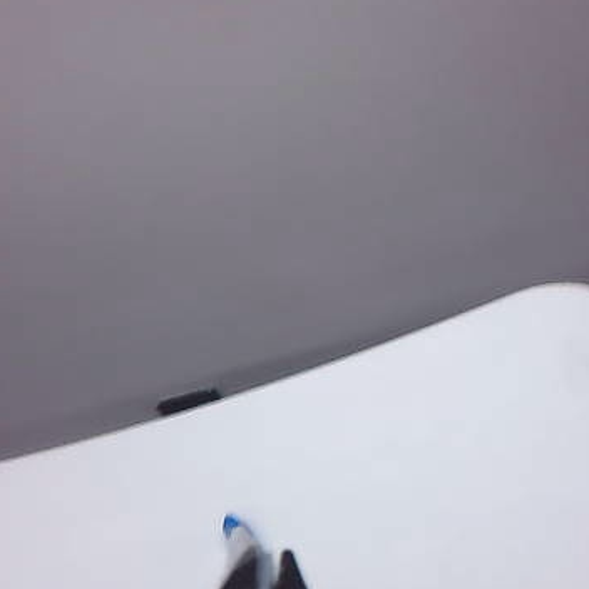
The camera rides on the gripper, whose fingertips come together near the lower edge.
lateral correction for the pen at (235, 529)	left
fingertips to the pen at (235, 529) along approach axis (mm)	234
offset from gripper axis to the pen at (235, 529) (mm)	left: 57, down: 276
